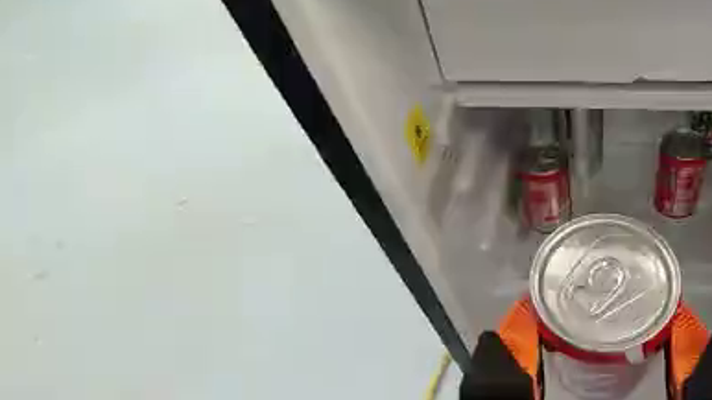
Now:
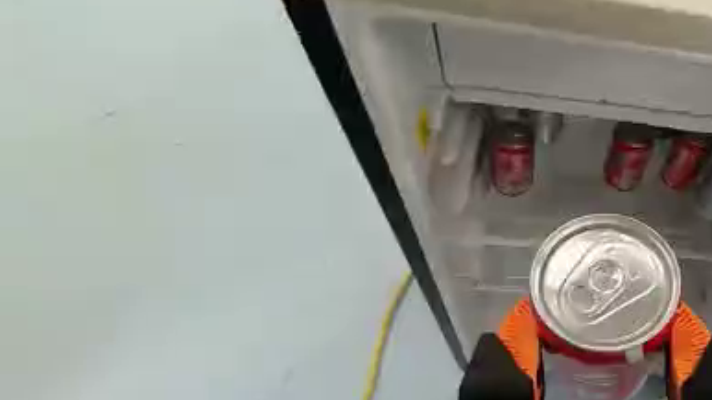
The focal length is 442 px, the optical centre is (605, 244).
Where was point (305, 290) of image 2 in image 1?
[349, 362]
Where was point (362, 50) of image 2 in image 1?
out of view
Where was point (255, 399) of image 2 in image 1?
out of view
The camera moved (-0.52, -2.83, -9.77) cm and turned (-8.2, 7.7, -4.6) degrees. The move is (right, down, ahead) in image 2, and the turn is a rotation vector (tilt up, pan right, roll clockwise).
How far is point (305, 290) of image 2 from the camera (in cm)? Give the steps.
Match in image 1: (349, 362)
Lens distortion: small
Corrected for the turn = (349, 362) rotated by (8.2, -7.7, 4.6) degrees = (264, 280)
Parallax in x = 264 - 305 = -41 px
Pixels from centre = 264 - 605 = -341 px
Depth = (focal length * move right - pixels from centre * move ahead) / parallax = (442 * (-0.52) - (-341) * (-9.77)) / (-41) = (-229.84 - 3331.57) / (-41) = -3561.41 / (-41) = 86.9 cm
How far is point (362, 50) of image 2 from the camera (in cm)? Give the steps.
Match in image 1: out of view, so can't triangulate
Depth ≈ 24.2 cm
